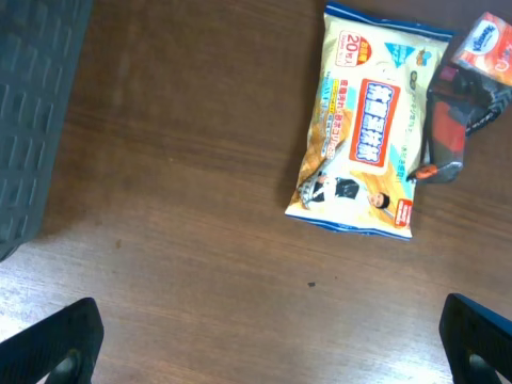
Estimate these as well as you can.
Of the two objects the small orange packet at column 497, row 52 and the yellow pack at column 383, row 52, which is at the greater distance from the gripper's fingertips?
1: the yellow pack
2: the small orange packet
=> 2
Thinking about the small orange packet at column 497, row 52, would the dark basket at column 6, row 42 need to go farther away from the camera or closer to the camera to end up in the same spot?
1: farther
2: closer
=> 1
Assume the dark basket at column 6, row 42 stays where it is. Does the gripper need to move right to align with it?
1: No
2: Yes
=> 1
